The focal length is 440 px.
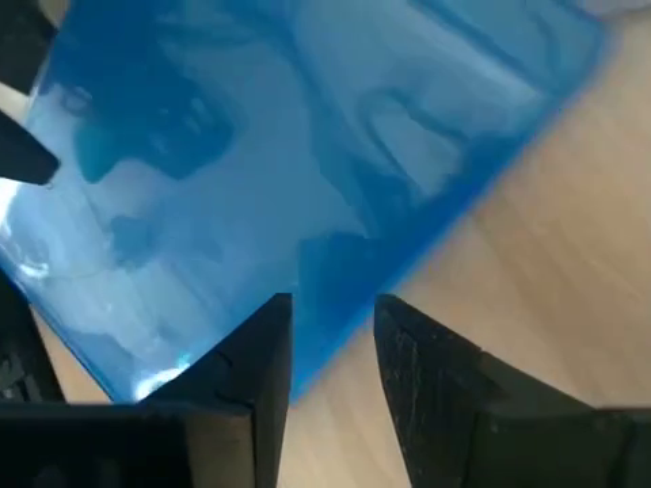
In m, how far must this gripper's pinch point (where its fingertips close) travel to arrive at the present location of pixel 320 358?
0.029

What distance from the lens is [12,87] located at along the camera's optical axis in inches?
6.23

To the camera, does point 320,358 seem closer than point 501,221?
No

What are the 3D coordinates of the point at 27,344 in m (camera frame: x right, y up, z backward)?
(-0.141, -0.048, -0.198)

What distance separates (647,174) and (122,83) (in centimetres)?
15.5

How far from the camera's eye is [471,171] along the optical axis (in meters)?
0.112

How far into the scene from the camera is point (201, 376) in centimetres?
6.3

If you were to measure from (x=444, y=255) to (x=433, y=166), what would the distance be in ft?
0.077

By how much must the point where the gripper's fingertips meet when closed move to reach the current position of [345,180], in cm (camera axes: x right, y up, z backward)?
(0.2, 3.6, -1.5)

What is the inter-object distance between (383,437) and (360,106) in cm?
9.4

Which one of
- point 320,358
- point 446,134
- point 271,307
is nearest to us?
point 271,307

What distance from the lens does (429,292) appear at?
0.120m

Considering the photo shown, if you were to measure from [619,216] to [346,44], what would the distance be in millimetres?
79

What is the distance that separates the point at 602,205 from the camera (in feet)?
0.336

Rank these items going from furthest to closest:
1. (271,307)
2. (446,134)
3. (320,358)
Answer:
1. (320,358)
2. (446,134)
3. (271,307)

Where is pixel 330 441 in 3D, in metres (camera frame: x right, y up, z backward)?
(0.001, -0.061, -0.135)

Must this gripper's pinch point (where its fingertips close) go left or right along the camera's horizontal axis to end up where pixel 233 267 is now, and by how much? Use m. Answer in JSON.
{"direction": "left", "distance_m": 0.033}

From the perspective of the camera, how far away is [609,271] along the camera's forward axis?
4.04 inches

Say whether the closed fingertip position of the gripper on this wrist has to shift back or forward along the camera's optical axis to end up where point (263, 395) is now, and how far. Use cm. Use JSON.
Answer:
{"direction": "back", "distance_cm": 4.4}

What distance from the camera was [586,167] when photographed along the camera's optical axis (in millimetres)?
103

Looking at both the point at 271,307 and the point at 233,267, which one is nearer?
the point at 271,307

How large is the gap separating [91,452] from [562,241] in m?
0.105

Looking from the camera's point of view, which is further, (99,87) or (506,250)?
(99,87)

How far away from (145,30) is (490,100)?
11.4 cm

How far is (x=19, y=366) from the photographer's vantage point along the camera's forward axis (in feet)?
0.645

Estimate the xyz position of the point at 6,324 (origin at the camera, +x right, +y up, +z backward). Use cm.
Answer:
(-15.0, -3.8, -19.5)

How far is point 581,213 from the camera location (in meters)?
0.104
